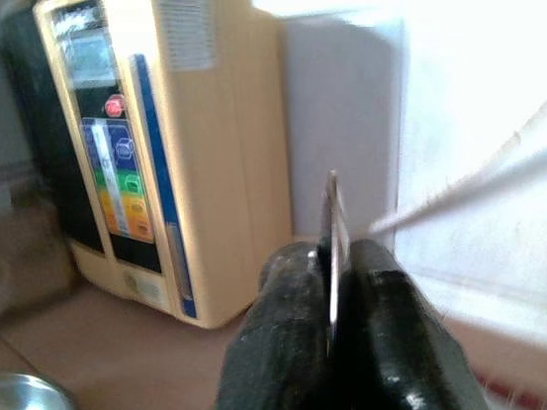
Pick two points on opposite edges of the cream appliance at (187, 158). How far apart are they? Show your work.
Physical size ≈ 19.1 cm
Edge pixels: (79, 167), (285, 151)
Size in pixels = √((285 - 79)² + (167 - 151)²) = 207 px
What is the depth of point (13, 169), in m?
0.394
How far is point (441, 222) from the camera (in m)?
0.358
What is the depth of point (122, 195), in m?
0.332
